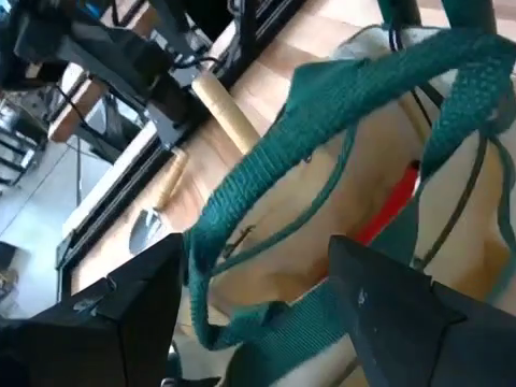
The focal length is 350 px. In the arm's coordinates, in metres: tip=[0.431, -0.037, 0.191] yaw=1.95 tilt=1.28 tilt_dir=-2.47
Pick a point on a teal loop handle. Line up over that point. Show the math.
Teal loop handle: pixel (341, 90)
Where the gripper would land: (260, 257)
Error right in the picture: about 0.048 m
Error up in the picture: about 0.006 m
Picture right, in the arm's axes = (cos(yaw), sin(yaw)) = (cos(1.95), sin(1.95)) = (-0.370, 0.929)
Picture up, in the arm's axes = (-sin(yaw), cos(yaw)) = (-0.929, -0.370)
Move = error right * picture right + error up * picture up = 0.048 * (-0.370, 0.929) + 0.006 * (-0.929, -0.370) = (-0.023, 0.042) m
New position = tip + move = (0.431, -0.037) + (-0.023, 0.042) = (0.408, 0.005) m
Distance to move = sqrt((-0.023)^2 + 0.042^2) = 0.048 m
Already lined up (within 0.02 m)? 0.048 >= 0.02, so no
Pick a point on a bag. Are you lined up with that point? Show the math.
Bag: pixel (337, 123)
Where the gripper would land: (260, 257)
Error right in the picture: about 0.043 m
Error up in the picture: about 0.000 m
Picture right, in the arm's axes = (cos(yaw), sin(yaw)) = (cos(1.95), sin(1.95)) = (-0.370, 0.929)
Picture up, in the arm's axes = (-sin(yaw), cos(yaw)) = (-0.929, -0.370)
Move = error right * picture right + error up * picture up = 0.043 * (-0.370, 0.929) + 0.000 * (-0.929, -0.370) = (-0.016, 0.040) m
New position = tip + move = (0.431, -0.037) + (-0.016, 0.040) = (0.415, 0.003) m
Distance to move = sqrt((-0.016)^2 + 0.040^2) = 0.043 m
Lined up (within 0.02 m)? 0.043 >= 0.02, so no
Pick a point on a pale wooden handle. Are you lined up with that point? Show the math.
Pale wooden handle: pixel (178, 165)
Where the gripper would land: (260, 257)
Error right in the picture: about -0.229 m
Error up in the picture: about 0.351 m
Picture right, in the arm's axes = (cos(yaw), sin(yaw)) = (cos(1.95), sin(1.95)) = (-0.370, 0.929)
Picture up, in the arm's axes = (-sin(yaw), cos(yaw)) = (-0.929, -0.370)
Move = error right * picture right + error up * picture up = -0.229 * (-0.370, 0.929) + 0.351 * (-0.929, -0.370) = (-0.241, -0.343) m
New position = tip + move = (0.431, -0.037) + (-0.241, -0.343) = (0.190, -0.380) m
Distance to move = sqrt((-0.241)^2 + (-0.343)^2) = 0.419 m
Lined up (within 0.02 m)? 0.419 >= 0.02, so no
